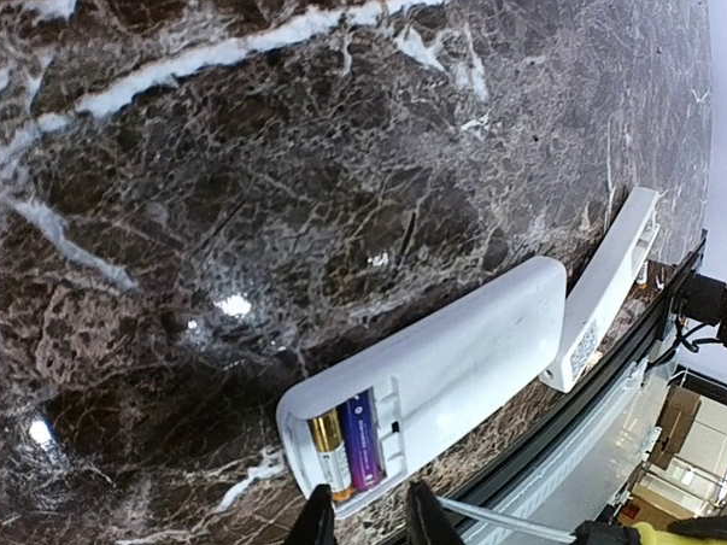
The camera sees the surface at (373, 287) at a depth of 0.125 m.
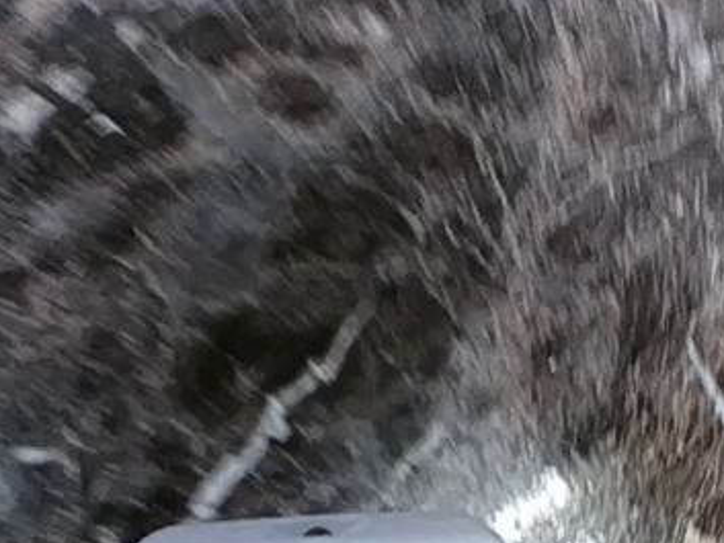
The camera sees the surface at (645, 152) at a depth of 0.195 m.
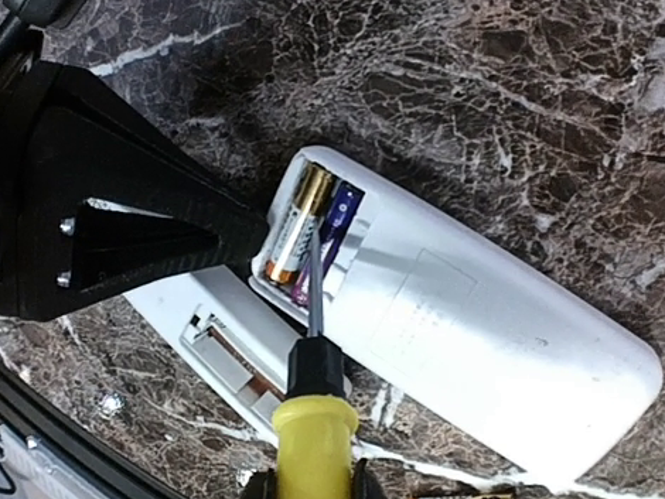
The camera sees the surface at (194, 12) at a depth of 0.161 m.
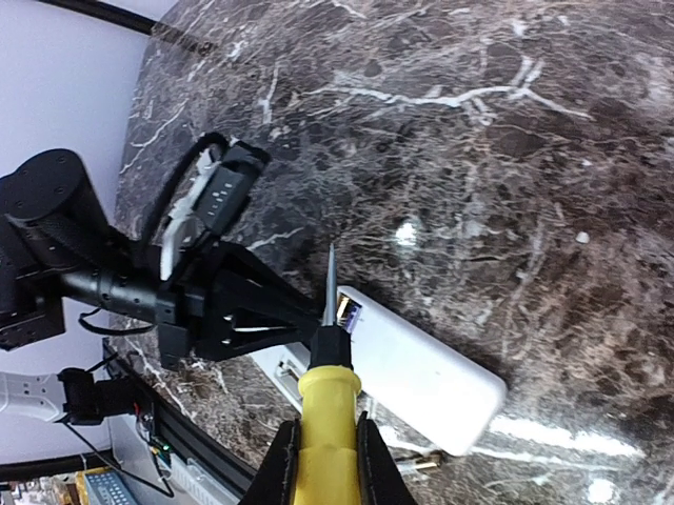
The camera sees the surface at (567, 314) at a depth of 0.160 m.
